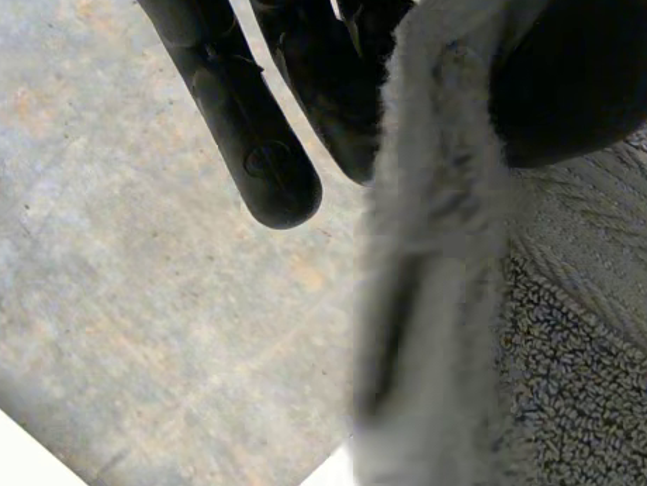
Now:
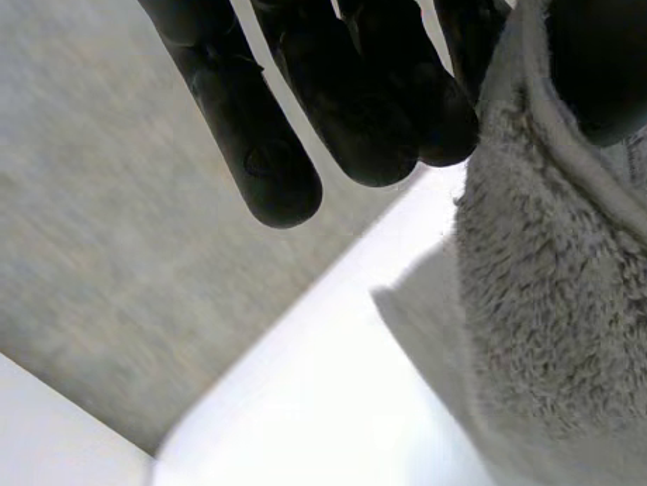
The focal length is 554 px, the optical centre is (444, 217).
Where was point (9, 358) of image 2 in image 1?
[66, 461]
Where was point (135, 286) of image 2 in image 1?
[207, 387]
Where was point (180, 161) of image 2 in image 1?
[267, 250]
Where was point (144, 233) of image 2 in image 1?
[221, 328]
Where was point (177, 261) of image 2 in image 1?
[254, 360]
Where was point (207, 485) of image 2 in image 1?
out of view
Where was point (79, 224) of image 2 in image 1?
[155, 316]
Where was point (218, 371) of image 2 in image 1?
out of view
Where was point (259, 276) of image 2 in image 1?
[340, 381]
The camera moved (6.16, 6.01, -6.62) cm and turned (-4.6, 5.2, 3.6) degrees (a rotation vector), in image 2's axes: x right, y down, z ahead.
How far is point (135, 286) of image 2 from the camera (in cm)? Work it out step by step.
Same point in image 1: (207, 387)
Lens distortion: small
With the camera's turn undone = (207, 387) rotated by (4.6, -5.2, -3.6) degrees = (161, 362)
Shift in y = 362 − 286 = 76 px
Pixels from centre = 362 − 217 = 145 px
Depth = (focal length × move down − pixels from centre × move ahead) ÷ shift = (554 × 6.01 − 145 × (-6.62)) ÷ 76 = (3329.54 − (-959.9)) ÷ 76 = 4289.44 ÷ 76 = 56.4 cm
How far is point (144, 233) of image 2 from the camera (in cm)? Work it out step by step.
Same point in image 1: (221, 328)
Lens distortion: small
With the camera's turn undone = (221, 328) rotated by (4.6, -5.2, -3.6) degrees = (170, 302)
Shift in y = 302 − 233 = 69 px
Pixels from centre = 302 − 217 = 85 px
Depth = (focal length × move down − pixels from centre × move ahead) ÷ shift = (554 × 6.01 − 85 × (-6.62)) ÷ 69 = (3329.54 − (-562.7)) ÷ 69 = 3892.24 ÷ 69 = 56.4 cm
